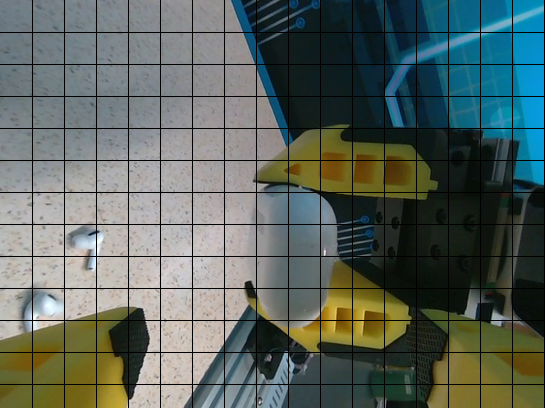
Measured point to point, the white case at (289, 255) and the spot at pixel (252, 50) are 63.3 centimetres apart.
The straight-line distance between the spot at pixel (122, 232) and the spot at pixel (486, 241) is 27.9 centimetres.
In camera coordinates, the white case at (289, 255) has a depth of 9.5 centimetres.
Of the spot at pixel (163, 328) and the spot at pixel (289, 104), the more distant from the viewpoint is the spot at pixel (289, 104).
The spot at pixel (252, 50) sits 64.3 centimetres from the camera.
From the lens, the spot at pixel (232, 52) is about 55.5 centimetres away.
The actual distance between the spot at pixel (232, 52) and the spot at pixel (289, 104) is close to 18.3 centimetres.
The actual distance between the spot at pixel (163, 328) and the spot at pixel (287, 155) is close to 25.8 centimetres.
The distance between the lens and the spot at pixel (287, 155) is 12.8 centimetres.
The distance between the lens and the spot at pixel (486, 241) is 12.4 centimetres.
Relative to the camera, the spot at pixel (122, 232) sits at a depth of 29.9 centimetres.
